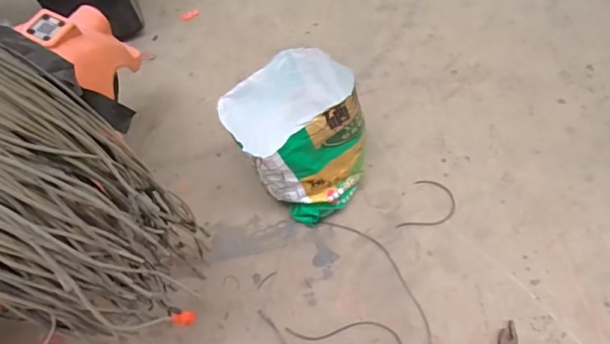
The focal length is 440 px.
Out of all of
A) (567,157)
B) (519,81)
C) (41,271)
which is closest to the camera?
(41,271)

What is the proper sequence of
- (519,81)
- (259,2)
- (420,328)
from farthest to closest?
(259,2), (519,81), (420,328)

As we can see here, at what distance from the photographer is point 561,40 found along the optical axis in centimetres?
113.4

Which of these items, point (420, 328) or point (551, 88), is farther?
point (551, 88)

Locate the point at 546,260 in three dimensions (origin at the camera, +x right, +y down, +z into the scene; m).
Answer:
(0.457, 0.168, 0.844)

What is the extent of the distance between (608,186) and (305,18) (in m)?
0.818

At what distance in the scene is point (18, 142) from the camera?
391mm

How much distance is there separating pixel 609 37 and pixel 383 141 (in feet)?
2.178

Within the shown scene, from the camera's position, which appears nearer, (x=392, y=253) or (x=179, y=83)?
(x=392, y=253)

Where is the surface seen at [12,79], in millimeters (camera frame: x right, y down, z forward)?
(-267, -84, 407)

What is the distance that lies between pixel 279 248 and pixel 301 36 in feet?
1.949

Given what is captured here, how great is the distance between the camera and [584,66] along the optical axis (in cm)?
108.1

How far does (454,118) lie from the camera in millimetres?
1027

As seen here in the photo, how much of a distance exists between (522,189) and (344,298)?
434mm

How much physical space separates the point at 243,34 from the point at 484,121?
66.2 cm

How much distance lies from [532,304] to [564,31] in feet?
2.459

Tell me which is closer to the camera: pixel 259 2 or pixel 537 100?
pixel 537 100

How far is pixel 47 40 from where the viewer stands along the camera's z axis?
0.659m

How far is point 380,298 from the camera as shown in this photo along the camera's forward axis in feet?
2.705

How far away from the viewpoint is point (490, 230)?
0.872 metres

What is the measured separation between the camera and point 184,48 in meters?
1.186

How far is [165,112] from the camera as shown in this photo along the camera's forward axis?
3.548ft

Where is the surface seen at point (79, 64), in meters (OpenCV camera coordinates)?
(-0.354, -0.169, 0.699)
